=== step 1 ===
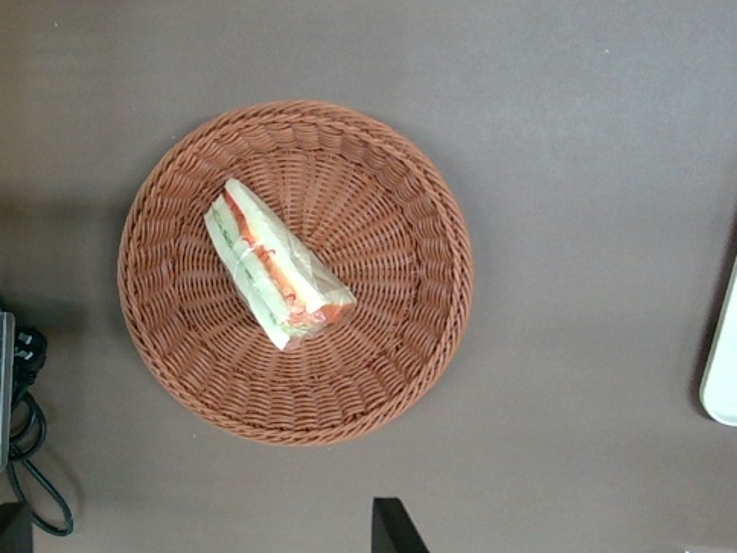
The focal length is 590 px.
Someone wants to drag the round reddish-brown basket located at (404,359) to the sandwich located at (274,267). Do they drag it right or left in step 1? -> left
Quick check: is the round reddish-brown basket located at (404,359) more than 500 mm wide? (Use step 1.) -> no
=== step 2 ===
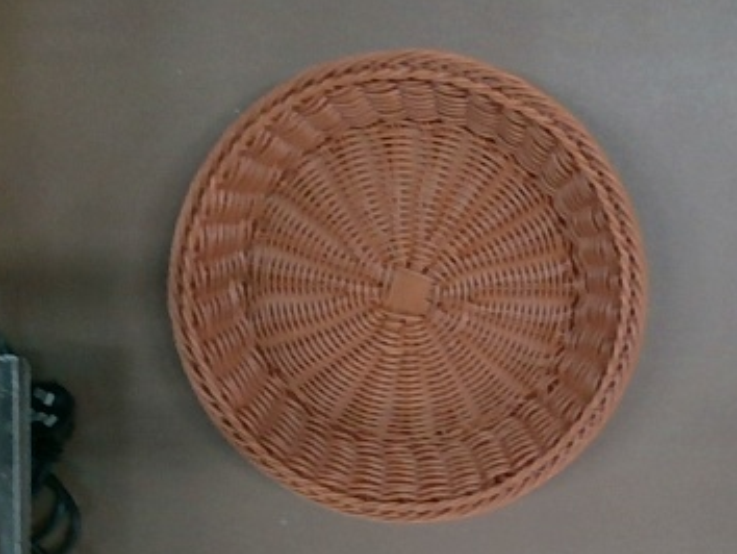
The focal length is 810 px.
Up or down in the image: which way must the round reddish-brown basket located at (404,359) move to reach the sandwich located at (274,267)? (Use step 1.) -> up
